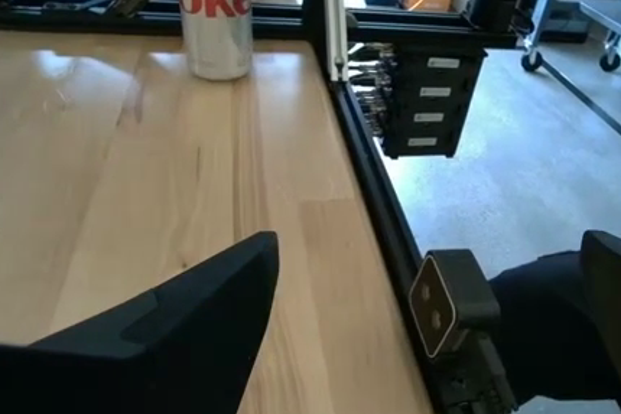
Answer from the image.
The side of the gripper that the silver can is on is the left.
The fingertips would draw level with the silver can after a forward move of thirty-five centimetres.
